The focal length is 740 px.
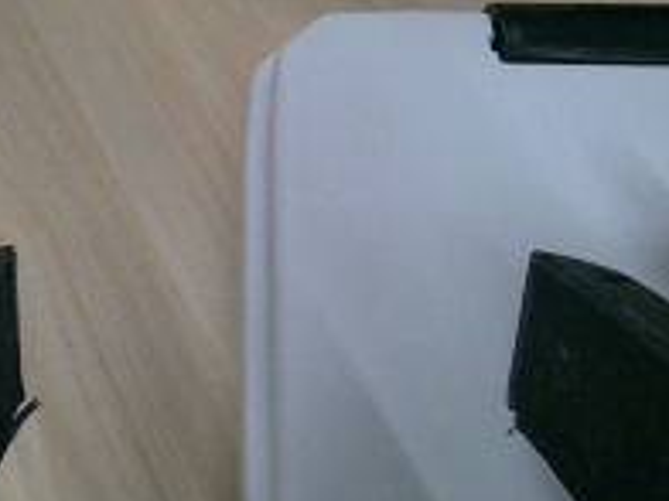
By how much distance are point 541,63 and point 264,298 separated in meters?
0.09

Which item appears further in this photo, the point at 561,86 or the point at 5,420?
the point at 561,86

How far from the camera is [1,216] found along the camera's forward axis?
0.17m

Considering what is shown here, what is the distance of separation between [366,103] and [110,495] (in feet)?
0.33

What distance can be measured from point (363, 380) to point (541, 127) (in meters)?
0.07

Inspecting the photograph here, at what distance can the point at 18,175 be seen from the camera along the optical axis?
0.18 meters

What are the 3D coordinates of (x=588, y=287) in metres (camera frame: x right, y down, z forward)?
(0.029, 0.004, 0.093)

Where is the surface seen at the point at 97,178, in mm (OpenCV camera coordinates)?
(-60, -18, 181)

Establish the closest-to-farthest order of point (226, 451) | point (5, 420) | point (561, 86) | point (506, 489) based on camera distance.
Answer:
1. point (5, 420)
2. point (506, 489)
3. point (226, 451)
4. point (561, 86)

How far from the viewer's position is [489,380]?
5.63 inches

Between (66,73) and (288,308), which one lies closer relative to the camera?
(288,308)

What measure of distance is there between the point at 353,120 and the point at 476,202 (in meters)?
0.03

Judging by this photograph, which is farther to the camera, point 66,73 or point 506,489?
point 66,73

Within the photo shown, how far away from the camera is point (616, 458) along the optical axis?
0.09 metres

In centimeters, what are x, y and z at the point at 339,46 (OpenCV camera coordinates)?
(0.1, -4.8, 17.4)

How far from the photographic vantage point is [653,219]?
6.46 inches

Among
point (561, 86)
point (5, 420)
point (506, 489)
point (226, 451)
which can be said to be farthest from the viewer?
point (561, 86)

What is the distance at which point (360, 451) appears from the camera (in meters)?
0.13

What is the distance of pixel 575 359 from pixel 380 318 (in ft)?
0.18

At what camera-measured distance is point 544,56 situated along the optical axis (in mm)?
180

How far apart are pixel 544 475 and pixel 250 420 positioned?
0.170 feet

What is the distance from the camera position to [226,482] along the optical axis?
154 millimetres

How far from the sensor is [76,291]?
0.17 meters
